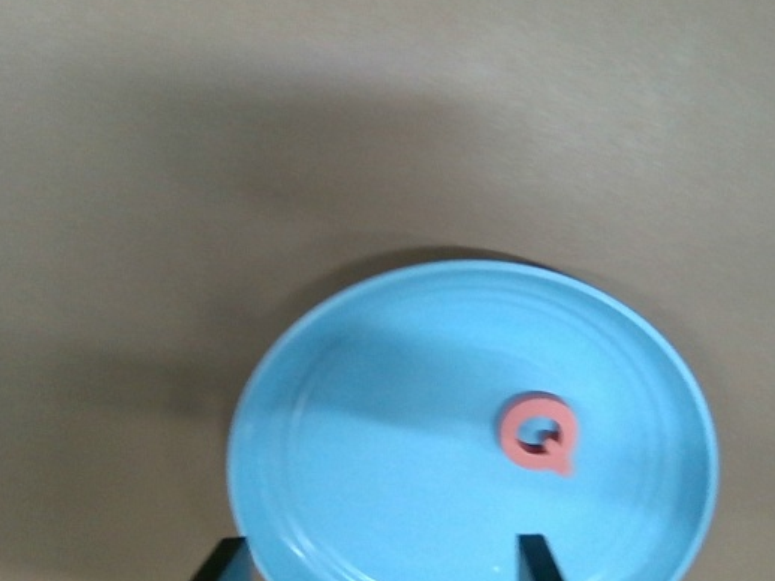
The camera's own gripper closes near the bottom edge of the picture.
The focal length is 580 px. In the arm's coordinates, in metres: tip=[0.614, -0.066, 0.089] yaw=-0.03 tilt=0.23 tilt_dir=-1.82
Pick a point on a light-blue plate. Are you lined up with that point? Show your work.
Light-blue plate: pixel (389, 461)
Where the gripper would land: (404, 415)
Offset right in the picture ≈ -0.006 m
Offset up in the picture ≈ -0.022 m
Picture right, in the arm's axes = (cos(yaw), sin(yaw)) = (cos(-0.03), sin(-0.03)) = (1.000, -0.030)
Picture up, in the arm's axes = (-sin(yaw), cos(yaw)) = (0.030, 1.000)
Move = offset right × picture right + offset up × picture up = -0.006 × (1.000, -0.030) + (-0.022) × (0.030, 1.000) = (-0.007, -0.022) m
Target = tip + move = (0.614, -0.066) + (-0.007, -0.022) = (0.607, -0.088) m
Distance to move = √((-0.007)² + (-0.022)²) = 0.023 m
Lined up (within 0.02 m)? 0.023 ≥ 0.02, so no
